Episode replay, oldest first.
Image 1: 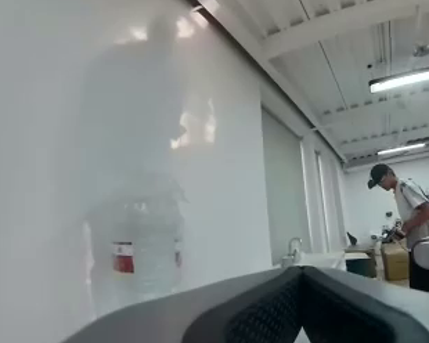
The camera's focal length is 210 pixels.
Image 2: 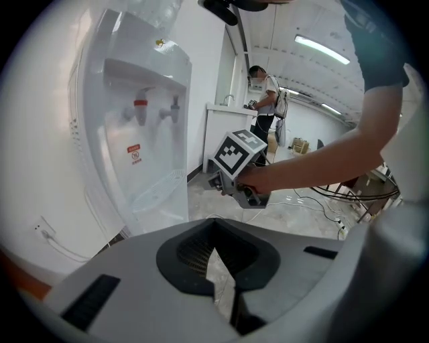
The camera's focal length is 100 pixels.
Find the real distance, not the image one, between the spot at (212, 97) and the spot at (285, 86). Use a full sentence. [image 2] The spot at (285, 86) lies at a distance from the spot at (212, 97) of about 4.29 m.
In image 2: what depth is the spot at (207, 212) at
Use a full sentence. Looking through the camera, the spot at (207, 212) is about 0.77 m away.
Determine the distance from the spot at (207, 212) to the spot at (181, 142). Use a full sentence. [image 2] The straight-line distance between the spot at (207, 212) and the spot at (181, 142) is 0.61 m.
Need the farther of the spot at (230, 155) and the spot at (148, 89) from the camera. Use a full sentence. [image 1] From the camera's viewpoint, the farther of the spot at (230, 155) and the spot at (148, 89) is the spot at (230, 155).
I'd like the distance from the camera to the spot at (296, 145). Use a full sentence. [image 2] The camera is separated from the spot at (296, 145) by 3.88 m.
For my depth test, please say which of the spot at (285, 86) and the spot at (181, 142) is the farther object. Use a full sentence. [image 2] Checking the spot at (285, 86) against the spot at (181, 142), the farther from the camera turns out to be the spot at (285, 86).
